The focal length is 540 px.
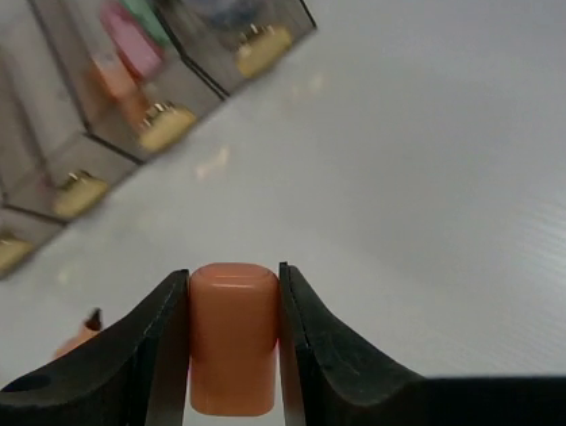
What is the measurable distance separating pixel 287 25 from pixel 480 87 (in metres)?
0.126

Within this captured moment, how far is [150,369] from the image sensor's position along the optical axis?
8.2cm

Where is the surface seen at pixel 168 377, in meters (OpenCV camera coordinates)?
(-0.021, 0.031, 0.098)

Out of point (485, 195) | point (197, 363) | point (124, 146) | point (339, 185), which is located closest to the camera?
point (197, 363)

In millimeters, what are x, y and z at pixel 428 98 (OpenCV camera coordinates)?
(88, -69, 327)

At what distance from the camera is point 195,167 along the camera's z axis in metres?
0.376

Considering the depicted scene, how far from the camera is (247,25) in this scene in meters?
0.335

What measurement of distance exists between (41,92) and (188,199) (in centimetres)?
18.8

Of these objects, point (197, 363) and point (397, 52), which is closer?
point (197, 363)

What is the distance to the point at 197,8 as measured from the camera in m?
0.348

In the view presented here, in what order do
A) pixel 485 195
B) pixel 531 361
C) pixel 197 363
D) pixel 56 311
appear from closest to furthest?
1. pixel 197 363
2. pixel 531 361
3. pixel 485 195
4. pixel 56 311

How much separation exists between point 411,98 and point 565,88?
0.083 metres

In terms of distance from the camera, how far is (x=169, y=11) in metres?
0.380

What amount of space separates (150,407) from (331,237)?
252 mm

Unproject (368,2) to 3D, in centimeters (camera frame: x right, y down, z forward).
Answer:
(5.6, -14.0, 35.8)

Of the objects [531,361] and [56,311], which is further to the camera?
[56,311]

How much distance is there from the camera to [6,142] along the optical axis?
399mm

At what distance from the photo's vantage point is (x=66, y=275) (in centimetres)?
39.4

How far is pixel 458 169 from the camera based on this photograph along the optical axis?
1.019ft

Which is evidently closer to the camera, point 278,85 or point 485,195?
point 485,195

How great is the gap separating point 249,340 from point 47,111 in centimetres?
37.6

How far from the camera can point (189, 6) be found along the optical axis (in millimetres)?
352

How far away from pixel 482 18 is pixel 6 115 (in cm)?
36.1
